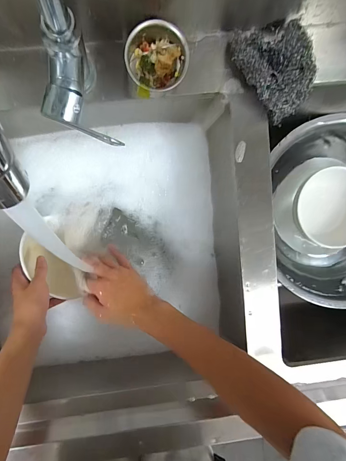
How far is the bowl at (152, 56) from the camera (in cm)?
33.6
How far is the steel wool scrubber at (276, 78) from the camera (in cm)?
35.0
